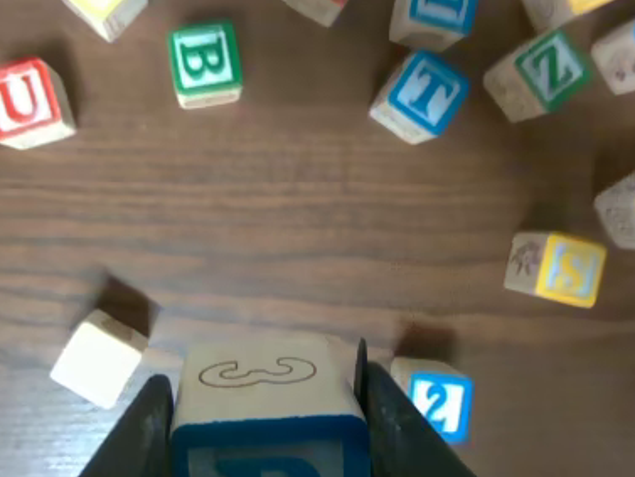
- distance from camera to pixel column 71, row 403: 10.2 inches
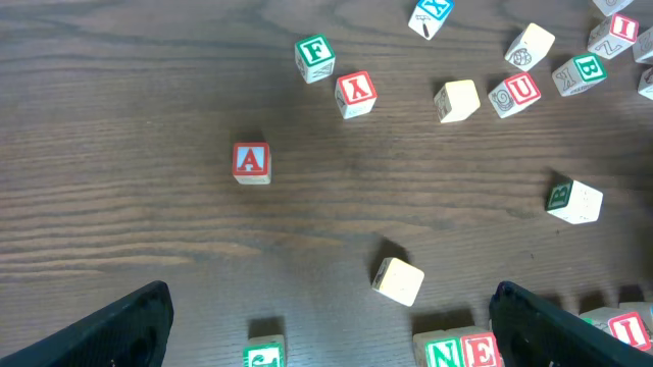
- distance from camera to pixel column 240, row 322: 11.1 inches
